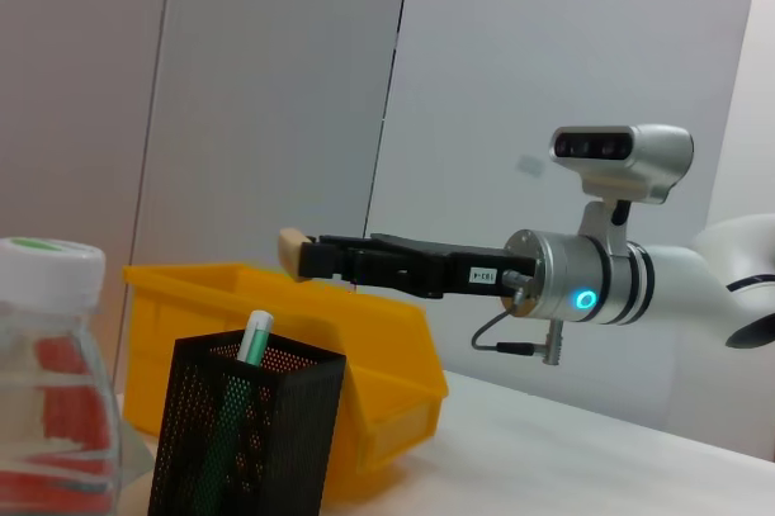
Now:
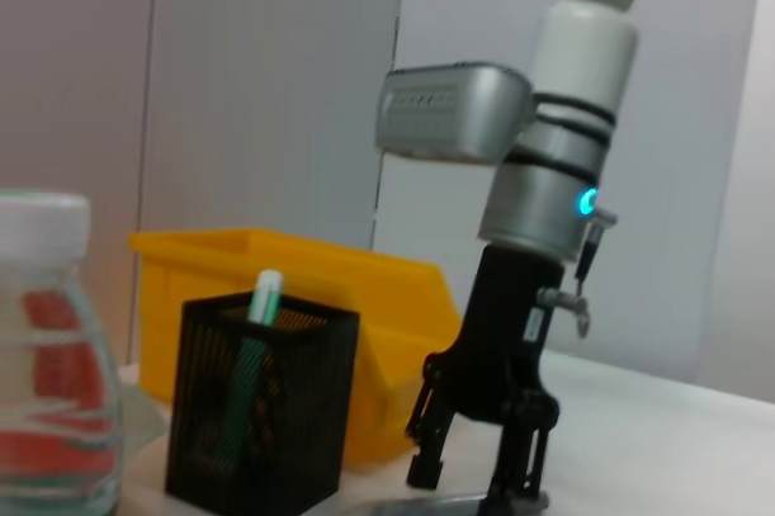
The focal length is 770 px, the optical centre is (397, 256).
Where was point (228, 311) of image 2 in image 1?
[219, 350]
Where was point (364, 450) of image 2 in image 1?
[343, 491]
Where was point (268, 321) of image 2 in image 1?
[257, 361]
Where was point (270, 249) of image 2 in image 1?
[258, 285]
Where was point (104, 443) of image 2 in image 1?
[104, 485]
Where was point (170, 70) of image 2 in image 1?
[170, 107]
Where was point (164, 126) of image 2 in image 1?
[161, 160]
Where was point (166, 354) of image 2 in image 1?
[151, 386]
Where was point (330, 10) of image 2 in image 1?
[327, 54]
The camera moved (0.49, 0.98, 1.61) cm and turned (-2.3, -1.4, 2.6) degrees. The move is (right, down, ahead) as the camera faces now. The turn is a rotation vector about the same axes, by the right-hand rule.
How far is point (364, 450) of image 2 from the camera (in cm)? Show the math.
In image 1: (343, 491)
Lens distortion: small
Without the rotation = (343, 491) rotated by (2.3, 1.4, -2.6) degrees = (372, 459)
Shift in y = 459 - 450 = 9 px, too small to triangulate
Depth by eye: about 50.4 cm
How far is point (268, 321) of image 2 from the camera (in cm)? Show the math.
In image 1: (257, 361)
Lens distortion: small
Without the rotation = (257, 361) rotated by (2.3, 1.4, -2.6) degrees = (281, 335)
Shift in y = 335 - 321 = 14 px
Pixels from centre = 335 - 256 = 79 px
Depth = (focal length * move down - pixels from centre * move ahead) / shift = (770 * 0.98 - 79 * 1.61) / 14 = (754.6 - 127.19) / 14 = 627.41 / 14 = 44.8 cm
